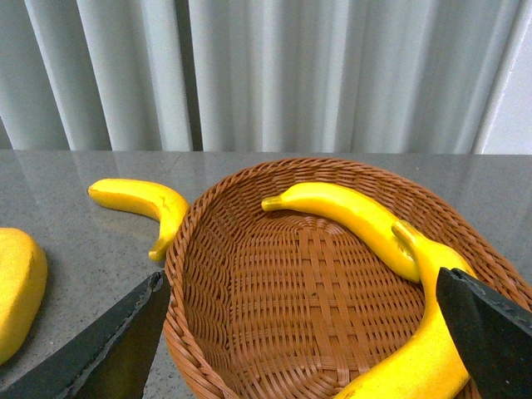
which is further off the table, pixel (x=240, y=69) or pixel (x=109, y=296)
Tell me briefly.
Pixel (x=240, y=69) is higher.
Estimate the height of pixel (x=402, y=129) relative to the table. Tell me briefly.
It's 4.2 cm up.
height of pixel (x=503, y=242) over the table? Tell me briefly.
Its height is 0.0 cm.
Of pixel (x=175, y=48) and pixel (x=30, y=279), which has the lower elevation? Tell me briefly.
It's pixel (x=30, y=279).
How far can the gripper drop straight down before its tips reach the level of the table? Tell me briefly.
The tips are 15.9 cm up.
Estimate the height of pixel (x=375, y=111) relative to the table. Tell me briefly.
It's 7.2 cm up.
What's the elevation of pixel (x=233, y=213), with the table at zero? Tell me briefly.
It's 3.7 cm up.
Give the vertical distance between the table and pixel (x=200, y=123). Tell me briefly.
It's 4.8 cm up.
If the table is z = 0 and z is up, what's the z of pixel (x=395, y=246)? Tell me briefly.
Its height is 4.5 cm.
